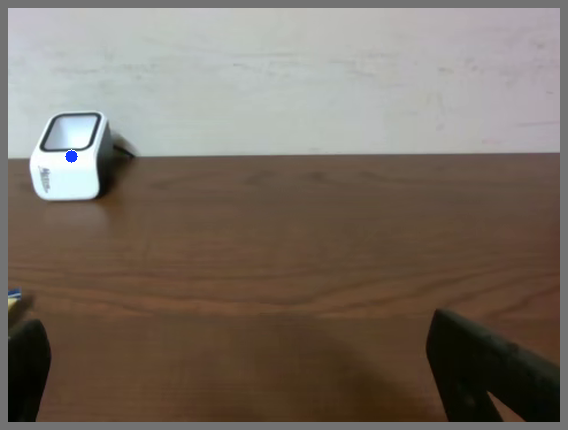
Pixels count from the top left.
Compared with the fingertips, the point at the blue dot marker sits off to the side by 203 millimeters left.
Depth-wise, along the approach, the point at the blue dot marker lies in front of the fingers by 385 millimeters.
